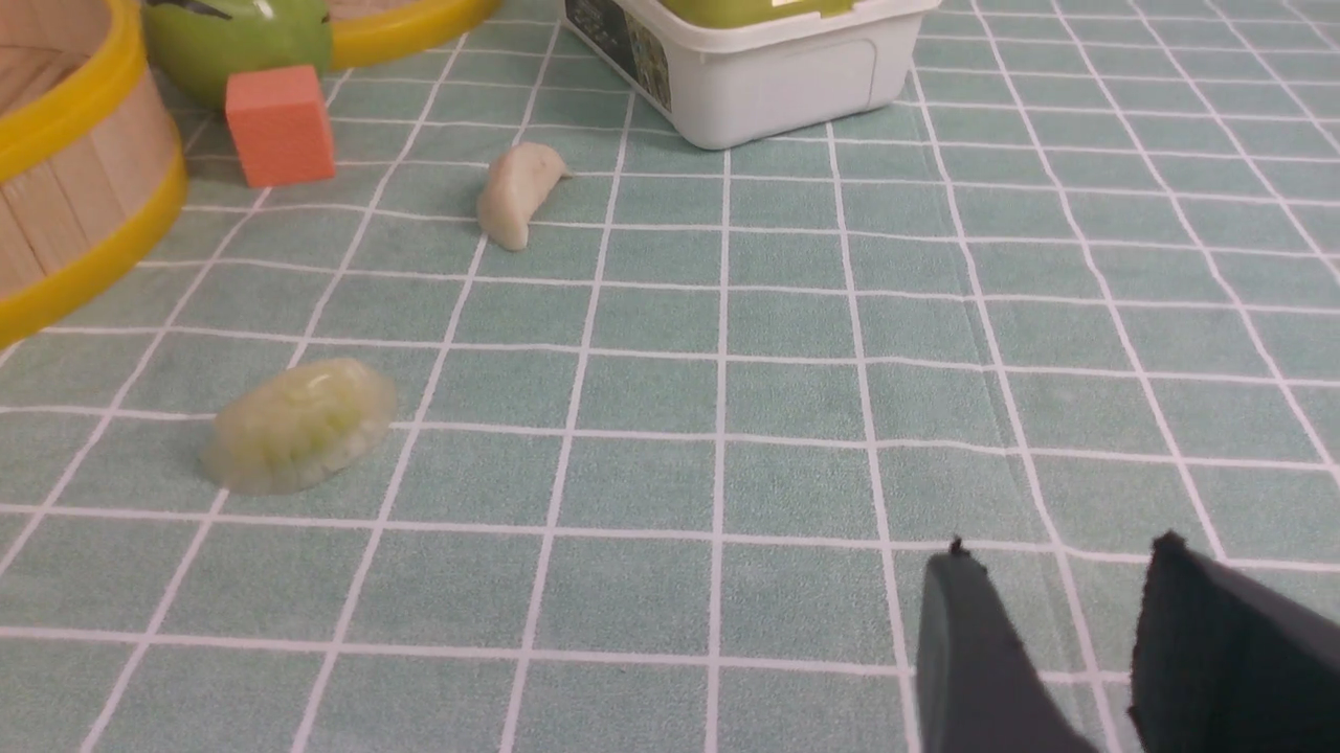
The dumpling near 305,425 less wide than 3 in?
Yes.
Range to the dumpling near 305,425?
The camera is 11.0 in from the dumpling near 305,425.
